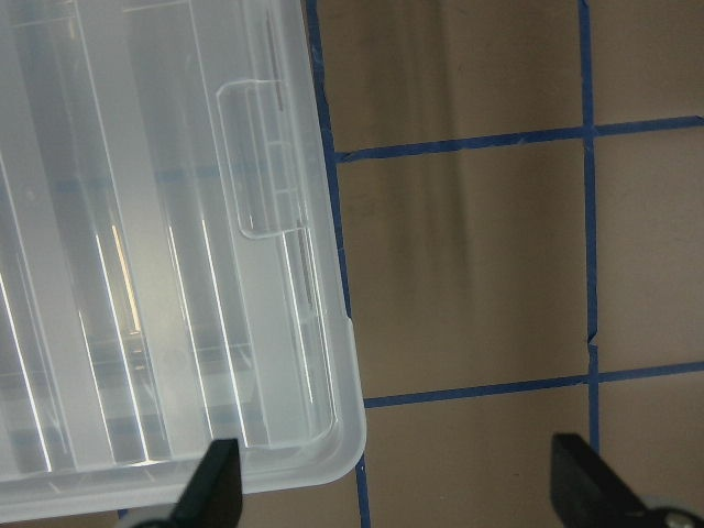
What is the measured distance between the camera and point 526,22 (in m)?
0.448

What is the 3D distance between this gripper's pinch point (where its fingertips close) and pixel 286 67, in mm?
213

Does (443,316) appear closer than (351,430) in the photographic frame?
No

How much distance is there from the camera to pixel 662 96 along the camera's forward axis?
0.462 m

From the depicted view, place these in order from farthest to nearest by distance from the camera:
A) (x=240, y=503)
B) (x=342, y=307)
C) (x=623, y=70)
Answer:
(x=623, y=70) → (x=342, y=307) → (x=240, y=503)

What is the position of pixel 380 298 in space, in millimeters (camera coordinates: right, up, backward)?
(25, -33, -489)

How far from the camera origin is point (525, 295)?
492mm

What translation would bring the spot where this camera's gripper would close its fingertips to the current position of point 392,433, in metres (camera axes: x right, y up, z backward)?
(0.026, -0.113, -0.354)

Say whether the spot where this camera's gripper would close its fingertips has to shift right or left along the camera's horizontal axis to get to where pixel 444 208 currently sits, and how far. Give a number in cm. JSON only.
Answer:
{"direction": "right", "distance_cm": 7.2}

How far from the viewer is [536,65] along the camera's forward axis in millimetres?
455

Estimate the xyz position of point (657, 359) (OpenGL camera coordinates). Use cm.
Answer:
(30.2, -9.5, -50.8)

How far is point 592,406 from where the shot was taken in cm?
51.6

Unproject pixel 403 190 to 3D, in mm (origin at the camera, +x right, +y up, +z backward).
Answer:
(45, 67, -471)

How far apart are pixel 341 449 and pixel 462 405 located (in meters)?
0.225

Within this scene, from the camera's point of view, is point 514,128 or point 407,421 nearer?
point 514,128

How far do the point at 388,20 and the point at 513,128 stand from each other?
0.478ft

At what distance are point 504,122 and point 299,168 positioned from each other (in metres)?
0.250

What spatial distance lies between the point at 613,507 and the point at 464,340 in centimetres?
39.3

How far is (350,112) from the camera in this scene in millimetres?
457

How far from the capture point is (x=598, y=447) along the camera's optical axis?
0.524m

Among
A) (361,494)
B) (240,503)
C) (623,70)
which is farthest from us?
(361,494)

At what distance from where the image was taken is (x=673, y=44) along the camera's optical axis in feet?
1.491

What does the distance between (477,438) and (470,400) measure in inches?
1.65

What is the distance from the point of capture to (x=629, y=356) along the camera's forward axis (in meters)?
0.507

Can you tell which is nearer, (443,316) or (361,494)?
(443,316)

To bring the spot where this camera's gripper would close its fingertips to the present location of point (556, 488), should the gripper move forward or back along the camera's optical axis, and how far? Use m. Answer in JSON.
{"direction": "back", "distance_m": 0.018}

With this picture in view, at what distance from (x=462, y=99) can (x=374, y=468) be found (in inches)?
14.52
